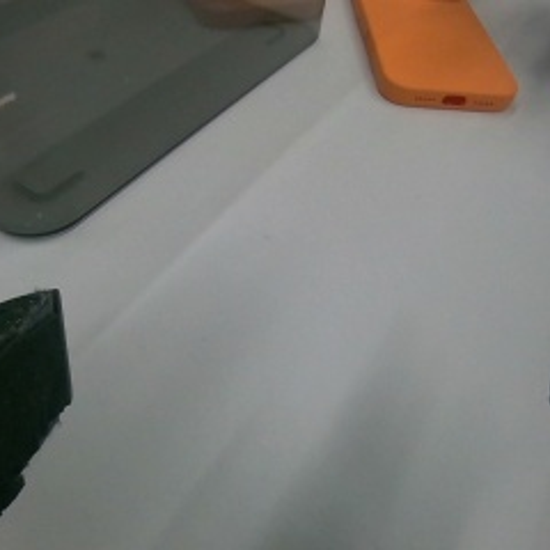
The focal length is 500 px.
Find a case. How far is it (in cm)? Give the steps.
Pixel: (434, 53)
Endpoints: (367, 56), (500, 56)
Apparent size = 500 − 367 = 133 px
Physical size ≈ 7.8 cm
Distance = focal length × physical size / apparent size = 500 × 7.8 / 133 = 29.3 cm
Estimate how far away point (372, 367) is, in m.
0.168
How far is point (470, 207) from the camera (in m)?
0.221
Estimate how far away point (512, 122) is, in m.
0.265
